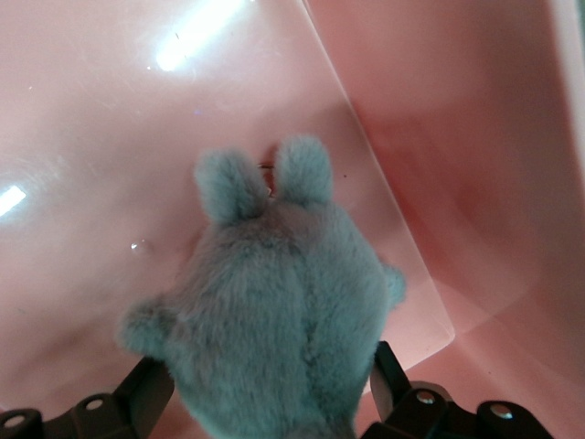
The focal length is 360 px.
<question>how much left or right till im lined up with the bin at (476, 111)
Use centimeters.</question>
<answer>5.2cm to the right</answer>
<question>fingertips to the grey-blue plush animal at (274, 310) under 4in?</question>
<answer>yes</answer>
